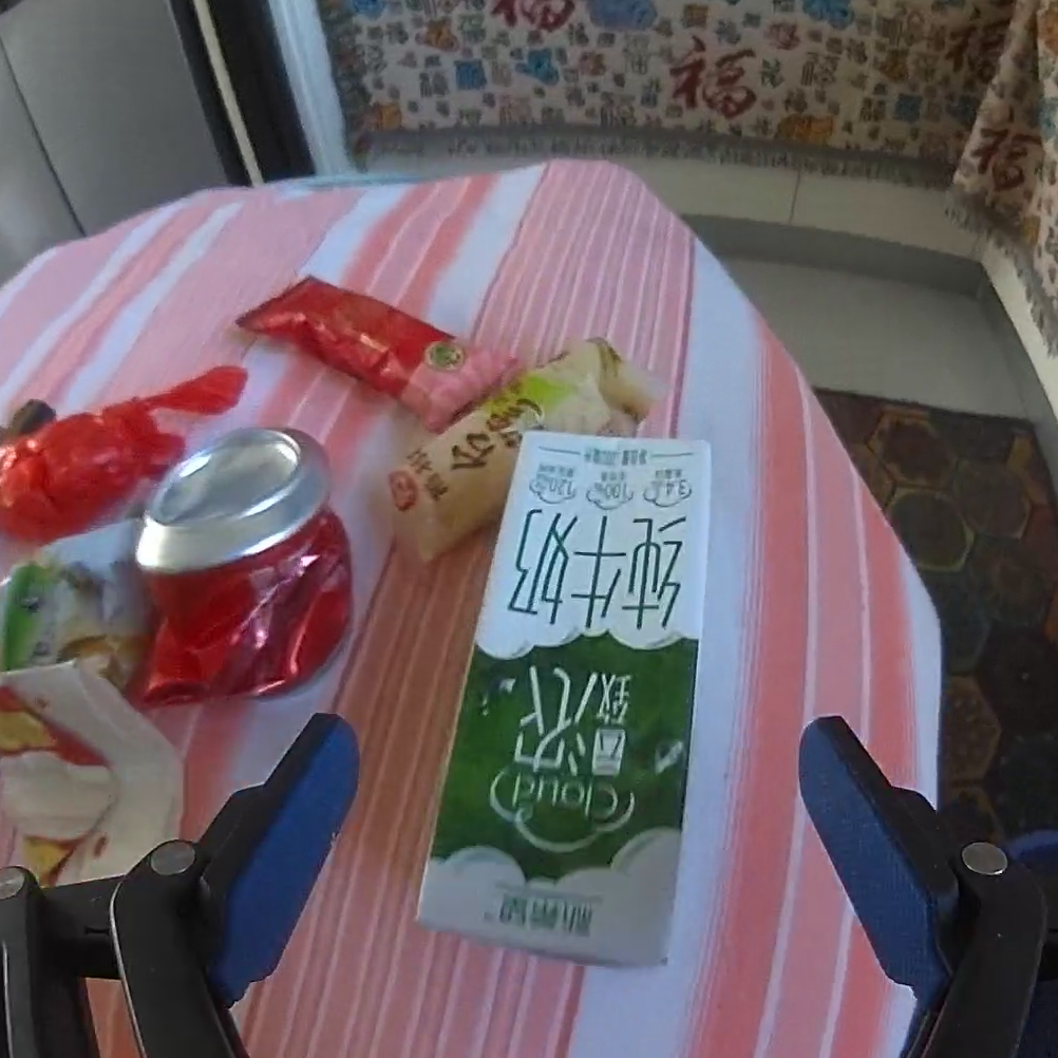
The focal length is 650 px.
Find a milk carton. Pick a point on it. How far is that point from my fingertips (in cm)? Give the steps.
Where the fingertips would meet: pixel (577, 728), depth ≈ 12.9 cm
Milk carton: pixel (581, 685), depth ≈ 12.2 cm
Forward = object depth - fingertip depth = 12.2 - 12.9 = -0.7 cm
Right of the fingertips ≈ 0.1 cm
Down from the fingertips ≈ -1.1 cm
Straight-line distance = sqrt(forward^2 + right^2 + down^2) = sqrt((-0.7)^2 + 0.1^2 + (-1.1)^2) = 1.3 cm
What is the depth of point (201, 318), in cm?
26.3
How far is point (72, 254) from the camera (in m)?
0.325
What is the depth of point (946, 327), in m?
0.931
